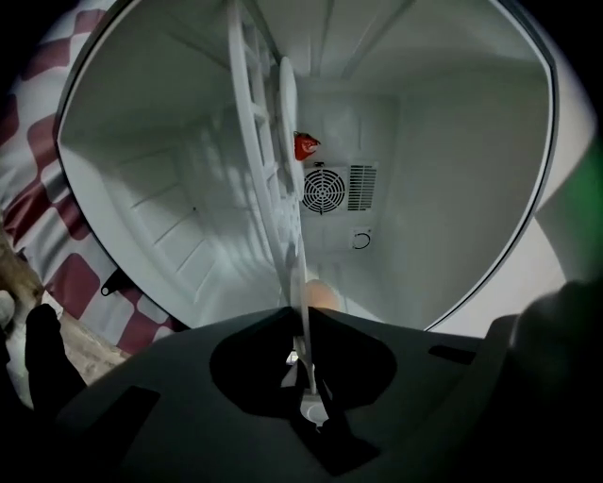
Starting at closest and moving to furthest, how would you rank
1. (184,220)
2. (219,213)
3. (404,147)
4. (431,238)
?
(431,238)
(404,147)
(184,220)
(219,213)

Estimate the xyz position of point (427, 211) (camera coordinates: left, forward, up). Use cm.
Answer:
(-16.5, 14.8, 3.8)

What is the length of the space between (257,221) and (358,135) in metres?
0.253

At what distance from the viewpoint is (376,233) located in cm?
29.6

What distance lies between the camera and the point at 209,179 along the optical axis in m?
0.239

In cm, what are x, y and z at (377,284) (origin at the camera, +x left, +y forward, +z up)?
(-16.3, 27.6, -9.2)

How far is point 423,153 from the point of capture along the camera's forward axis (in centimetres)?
13.3

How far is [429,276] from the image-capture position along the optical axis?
15.0 centimetres

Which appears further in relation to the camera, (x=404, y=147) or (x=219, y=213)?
(x=219, y=213)

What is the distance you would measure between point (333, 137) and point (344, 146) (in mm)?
24

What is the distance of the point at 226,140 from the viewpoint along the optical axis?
0.200 meters

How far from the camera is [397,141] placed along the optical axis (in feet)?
0.581

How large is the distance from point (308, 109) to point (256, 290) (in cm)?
35.3

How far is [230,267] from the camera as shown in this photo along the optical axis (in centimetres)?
35.6

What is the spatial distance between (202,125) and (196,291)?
308mm

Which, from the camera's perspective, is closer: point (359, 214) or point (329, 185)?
point (329, 185)

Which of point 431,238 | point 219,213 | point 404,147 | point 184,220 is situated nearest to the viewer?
point 431,238

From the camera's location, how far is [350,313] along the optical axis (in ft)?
0.785

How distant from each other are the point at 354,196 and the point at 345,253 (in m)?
0.142

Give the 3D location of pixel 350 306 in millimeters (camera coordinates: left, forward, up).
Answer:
(-93, 250, -124)

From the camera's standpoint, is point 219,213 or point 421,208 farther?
point 219,213

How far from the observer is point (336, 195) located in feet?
0.796

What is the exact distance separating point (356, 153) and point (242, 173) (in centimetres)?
20.2
